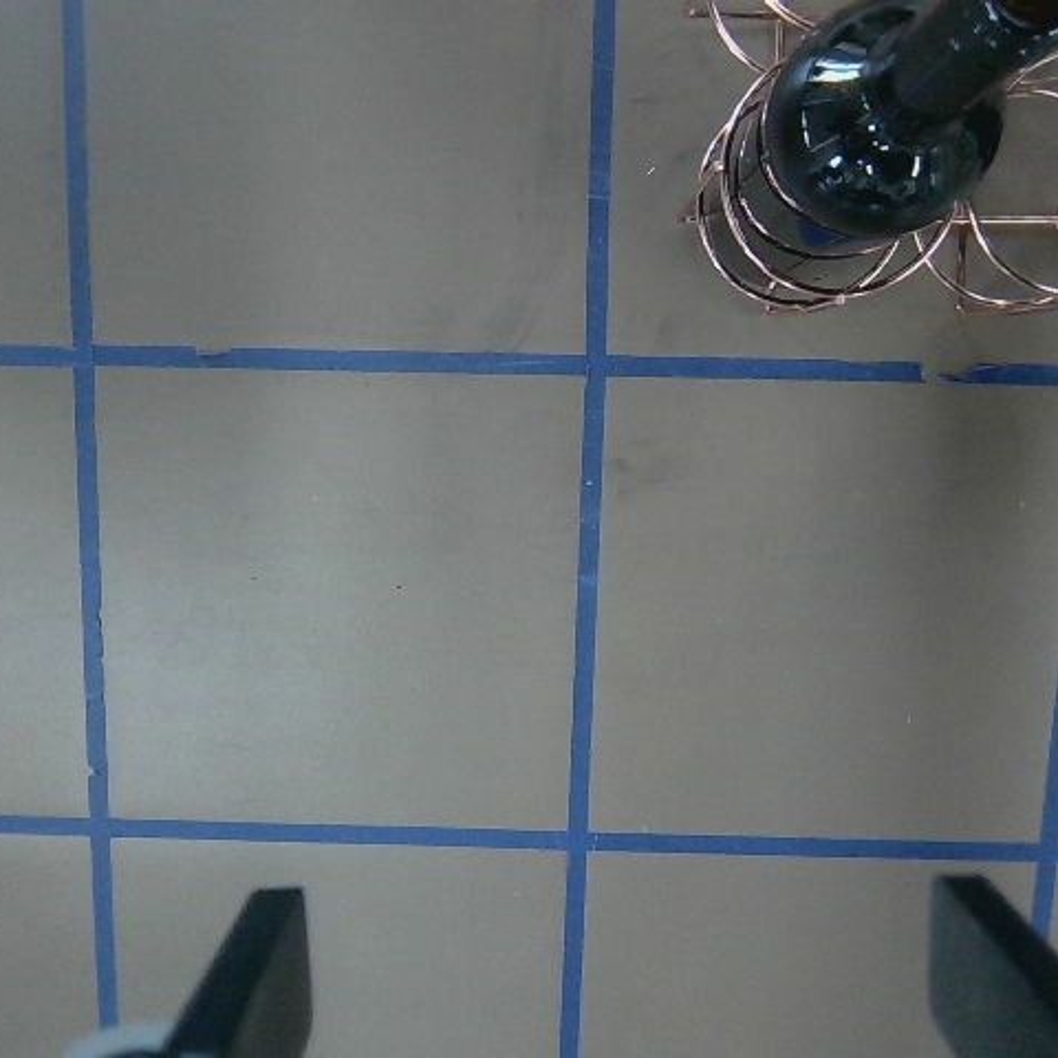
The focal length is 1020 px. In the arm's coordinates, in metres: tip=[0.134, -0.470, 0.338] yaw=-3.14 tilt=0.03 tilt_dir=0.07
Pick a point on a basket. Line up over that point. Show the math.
Basket: pixel (1023, 247)
Spot straight below the gripper: (581, 582)
Offset right in the image ≈ 0.206 m
Offset up in the image ≈ 0.156 m
Image right, in the arm's axes = (cos(yaw), sin(yaw)) = (cos(-3.14), sin(-3.14)) = (-1.000, -0.002)
Image up, in the arm's axes = (-sin(yaw), cos(yaw)) = (0.002, -1.000)
Move = offset right × image right + offset up × image up = 0.206 × (-1.000, -0.002) + 0.156 × (0.002, -1.000) = (-0.206, -0.156) m
New position = tip + move = (0.134, -0.470) + (-0.206, -0.156) = (-0.072, -0.626) m
Length of the move = √((-0.206)² + (-0.156)²) = 0.258 m
Lined up to begin with (within 0.02 m)? 0.258 ≥ 0.02, so no
